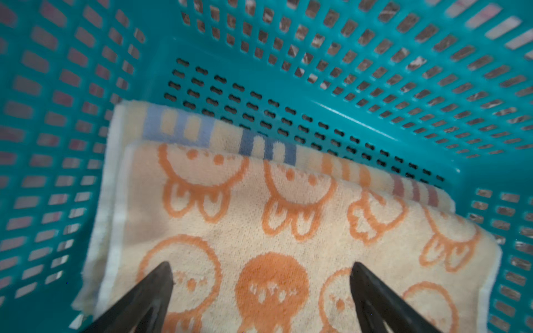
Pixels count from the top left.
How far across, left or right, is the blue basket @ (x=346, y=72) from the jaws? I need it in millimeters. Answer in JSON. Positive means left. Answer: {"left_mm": -57}
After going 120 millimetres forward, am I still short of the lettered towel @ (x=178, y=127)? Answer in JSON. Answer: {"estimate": false}
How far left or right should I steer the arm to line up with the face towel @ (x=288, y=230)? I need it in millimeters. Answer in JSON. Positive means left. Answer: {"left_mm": -19}
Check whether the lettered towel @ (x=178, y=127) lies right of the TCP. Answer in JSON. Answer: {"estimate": false}
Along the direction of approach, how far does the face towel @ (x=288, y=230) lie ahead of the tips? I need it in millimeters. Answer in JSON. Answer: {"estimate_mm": 23}
